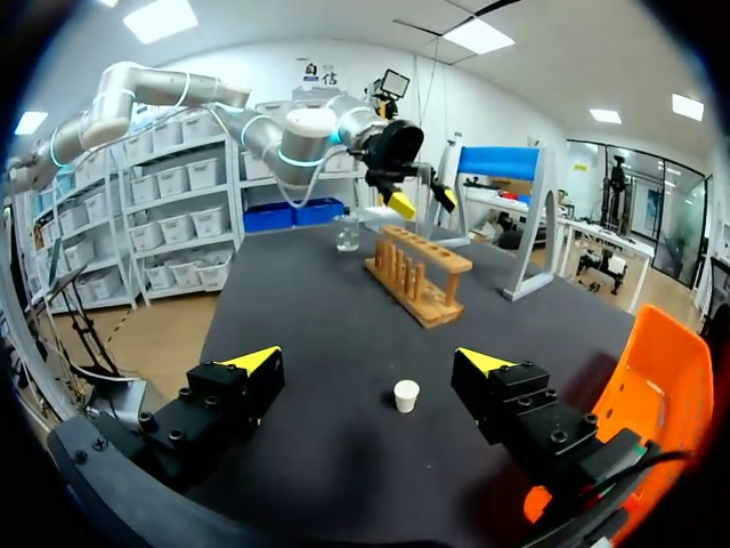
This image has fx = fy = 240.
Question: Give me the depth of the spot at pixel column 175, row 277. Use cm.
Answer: about 172.5cm

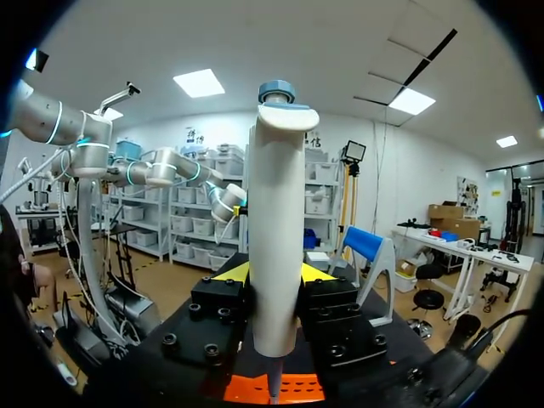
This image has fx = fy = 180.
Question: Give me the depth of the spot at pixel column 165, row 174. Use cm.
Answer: about 67.5cm

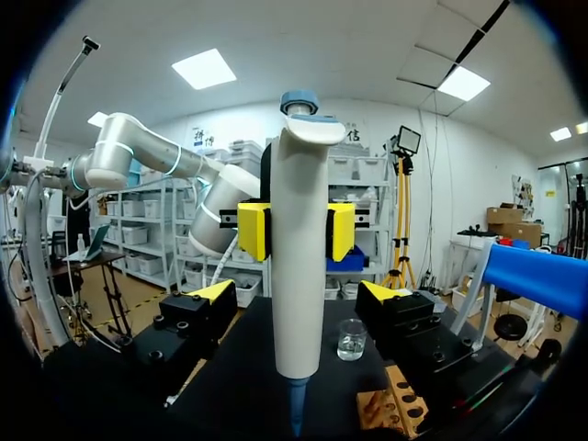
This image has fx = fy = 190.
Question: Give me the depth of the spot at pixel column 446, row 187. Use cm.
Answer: about 213.1cm

